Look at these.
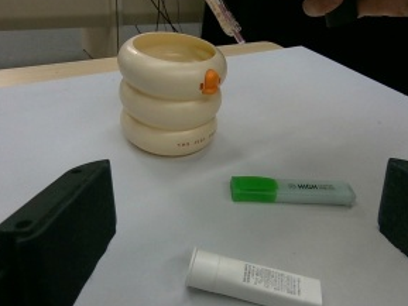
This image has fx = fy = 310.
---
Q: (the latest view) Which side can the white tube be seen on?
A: Right
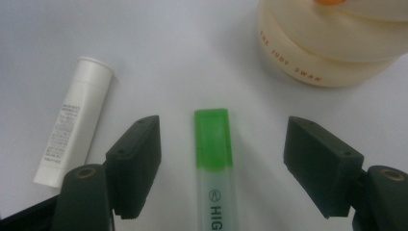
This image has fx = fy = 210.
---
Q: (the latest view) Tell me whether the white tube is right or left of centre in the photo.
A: Left
